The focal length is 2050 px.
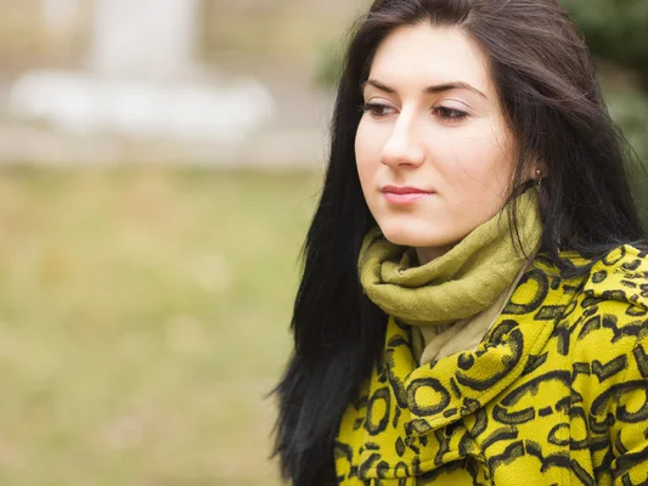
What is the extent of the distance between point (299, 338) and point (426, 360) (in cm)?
84

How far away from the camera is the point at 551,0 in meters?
4.19

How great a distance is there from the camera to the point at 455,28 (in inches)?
159

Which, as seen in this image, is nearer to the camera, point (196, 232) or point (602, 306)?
point (602, 306)

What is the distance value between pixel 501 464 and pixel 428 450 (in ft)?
1.10

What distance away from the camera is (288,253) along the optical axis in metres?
16.2

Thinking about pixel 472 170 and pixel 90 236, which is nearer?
pixel 472 170

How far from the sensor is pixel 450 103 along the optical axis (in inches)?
156

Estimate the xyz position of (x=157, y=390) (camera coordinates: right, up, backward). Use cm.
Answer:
(-91, -81, -1120)

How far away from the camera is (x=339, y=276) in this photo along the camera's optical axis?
16.0 feet

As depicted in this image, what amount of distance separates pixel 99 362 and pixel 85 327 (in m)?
1.08

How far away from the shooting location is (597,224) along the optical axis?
4.16 metres

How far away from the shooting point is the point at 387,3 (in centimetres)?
428

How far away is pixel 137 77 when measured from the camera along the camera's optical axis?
24612mm

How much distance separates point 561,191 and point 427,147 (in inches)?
11.7

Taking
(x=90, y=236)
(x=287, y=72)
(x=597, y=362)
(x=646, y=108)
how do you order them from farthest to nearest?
1. (x=287, y=72)
2. (x=90, y=236)
3. (x=646, y=108)
4. (x=597, y=362)

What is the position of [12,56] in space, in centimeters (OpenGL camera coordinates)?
(-407, 244, -2678)

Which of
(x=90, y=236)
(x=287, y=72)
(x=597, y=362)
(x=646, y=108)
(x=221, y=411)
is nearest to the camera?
(x=597, y=362)

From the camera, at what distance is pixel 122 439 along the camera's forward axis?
395 inches

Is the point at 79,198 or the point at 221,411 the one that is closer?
the point at 221,411

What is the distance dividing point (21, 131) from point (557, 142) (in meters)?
18.0

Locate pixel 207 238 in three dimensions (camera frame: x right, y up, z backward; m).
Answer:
(-0.95, 0.03, -16.73)

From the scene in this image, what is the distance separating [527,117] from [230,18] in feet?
103
